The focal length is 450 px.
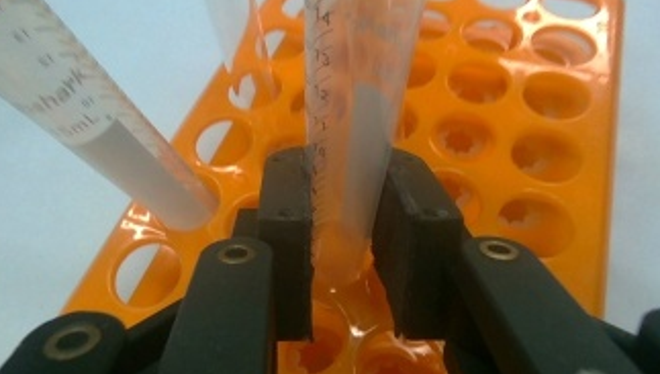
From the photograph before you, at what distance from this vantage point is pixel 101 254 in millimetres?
117

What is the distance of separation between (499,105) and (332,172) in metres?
0.076

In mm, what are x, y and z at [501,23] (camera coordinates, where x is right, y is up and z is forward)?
(59, 56, 156)

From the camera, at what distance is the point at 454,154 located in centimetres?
12.9

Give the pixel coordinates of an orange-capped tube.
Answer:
(356, 119)

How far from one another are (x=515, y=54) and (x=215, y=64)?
0.143 metres

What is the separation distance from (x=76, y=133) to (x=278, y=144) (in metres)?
0.063

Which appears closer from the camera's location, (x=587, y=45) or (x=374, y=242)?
(x=374, y=242)

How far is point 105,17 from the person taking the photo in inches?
9.85

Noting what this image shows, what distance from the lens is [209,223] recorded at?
0.395 ft

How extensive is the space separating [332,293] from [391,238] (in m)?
0.021

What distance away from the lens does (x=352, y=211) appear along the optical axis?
8.9 cm

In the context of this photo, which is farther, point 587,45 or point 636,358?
point 587,45

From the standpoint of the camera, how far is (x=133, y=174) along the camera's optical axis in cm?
9.6

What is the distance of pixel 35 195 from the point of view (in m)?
0.188

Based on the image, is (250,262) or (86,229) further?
(86,229)

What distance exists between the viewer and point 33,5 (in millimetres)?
65

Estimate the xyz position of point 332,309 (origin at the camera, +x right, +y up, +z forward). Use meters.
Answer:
(0.000, -0.026, 0.094)
